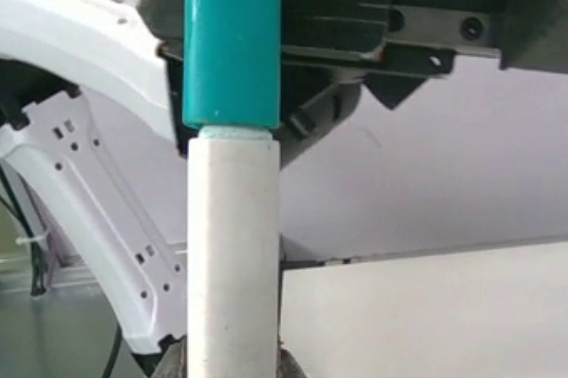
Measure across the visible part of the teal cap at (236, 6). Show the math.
True span: about 1.2 cm
Edges: (184, 6), (279, 6)
Apparent span = 279 - 184 = 95 px
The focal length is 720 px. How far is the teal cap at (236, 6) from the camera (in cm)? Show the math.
Depth = focal length * true span / apparent span = 720 * 1.2 / 95 = 9.1 cm
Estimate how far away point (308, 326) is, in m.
0.744
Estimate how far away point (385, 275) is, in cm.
78.2
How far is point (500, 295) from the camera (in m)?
0.721
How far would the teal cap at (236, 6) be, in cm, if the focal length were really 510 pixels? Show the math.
Depth = focal length * true span / apparent span = 510 * 1.2 / 95 = 6.4 cm
